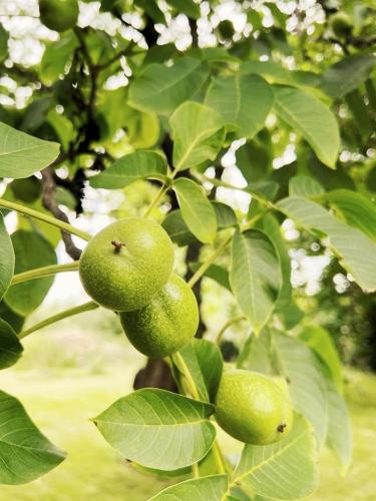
I need to know: is the green walnut located at (126, 264) over 99 cm from the camera? Format: JSON

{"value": false}

Quick one: pixel (277, 427) nearer the lens than pixel (247, 127)? Format: JSON

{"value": true}

Is the separation between the green leaf located at (158, 428) and the camera under 86 cm? Format: JSON

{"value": true}

Estimate, in the real 3D scene, the distance from the green walnut located at (126, 264) to the green leaf located at (158, 428). Give it in cm. Format: JSON

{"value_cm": 7.9}

Any idea how far pixel (150, 286) is from pixel (181, 304)? Give it in cm. Format: JSON

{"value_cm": 2.8}

Any idea how far pixel (247, 127) is from pixel (277, 427)? Give it in cm. Format: JSON

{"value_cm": 18.9}

From this vantage point, how far off is pixel (181, 304)? Give it in cm. Format: JSON

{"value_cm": 42.5}

